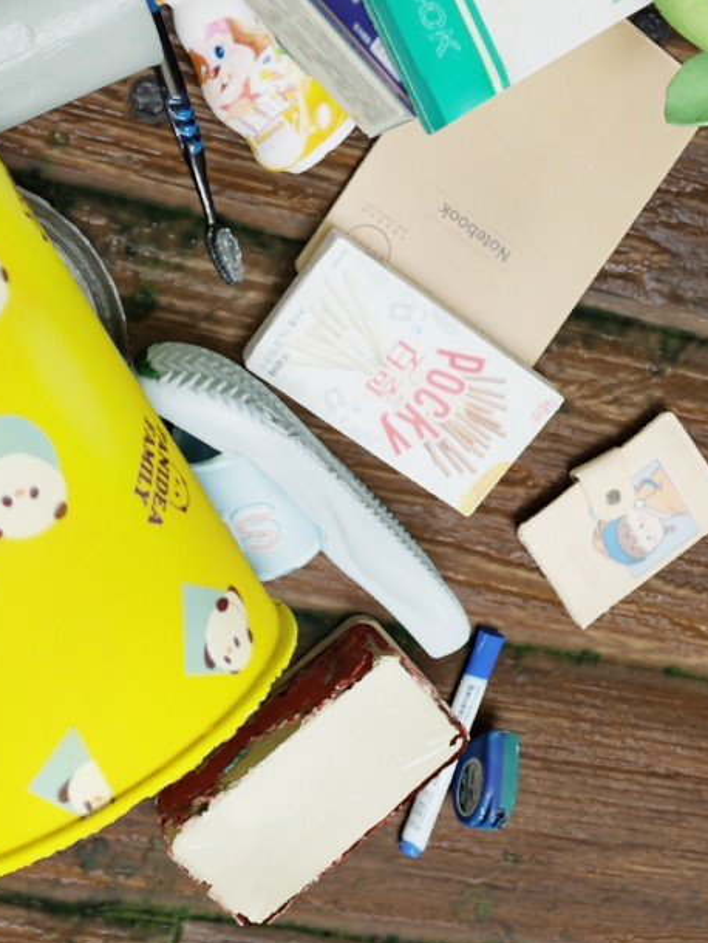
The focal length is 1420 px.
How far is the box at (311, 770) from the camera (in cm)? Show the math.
Endpoints: (190, 877), (420, 670)
Actual size ~ 17.3 cm
Size in the image = sqrt((420 - 190)**2 + (877 - 670)**2) = 309 px
Distance = focal length * actual size / size in the image = 1420 * 17.3 / 309 = 79.5 cm
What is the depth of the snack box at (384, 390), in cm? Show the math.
Endpoints: (285, 293), (517, 459)
Actual size ~ 15.3 cm
Size in the image = sqrt((517 - 285)**2 + (459 - 293)**2) = 285 px
Distance = focal length * actual size / size in the image = 1420 * 15.3 / 285 = 76.2 cm
